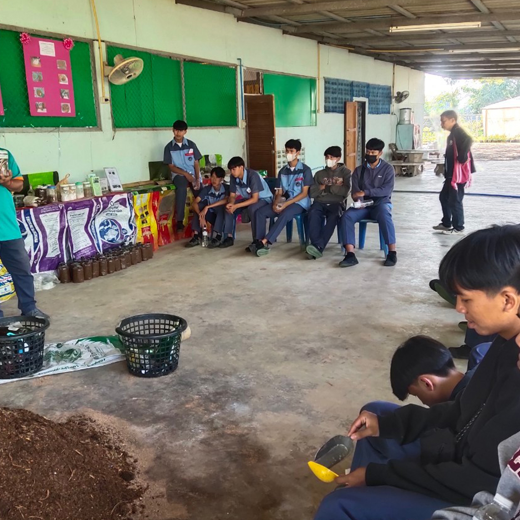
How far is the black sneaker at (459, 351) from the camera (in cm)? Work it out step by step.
Edge pixels: (448, 348), (471, 348)
Physical size across the view ≈ 12.8 cm
Apparent size = 471 − 448 = 23 px
Focal length ≈ 530 px
Depth = focal length × physical size / apparent size = 530 × 12.8 / 23 = 295.0 cm
